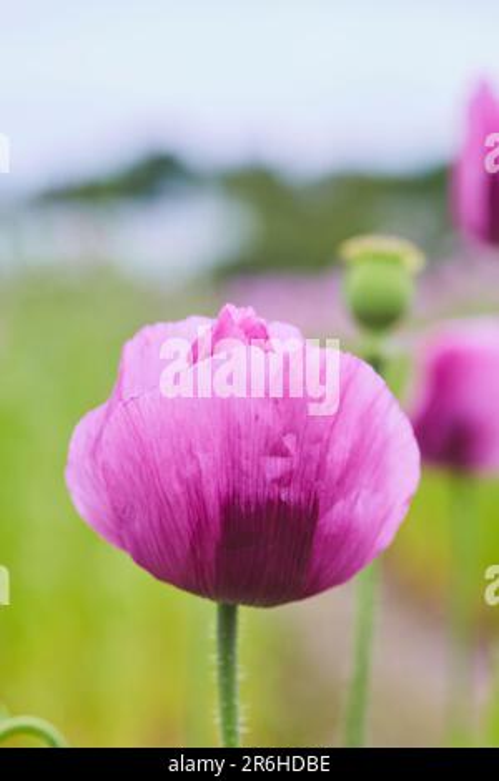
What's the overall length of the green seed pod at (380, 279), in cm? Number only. 3.0
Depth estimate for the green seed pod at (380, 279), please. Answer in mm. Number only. 691
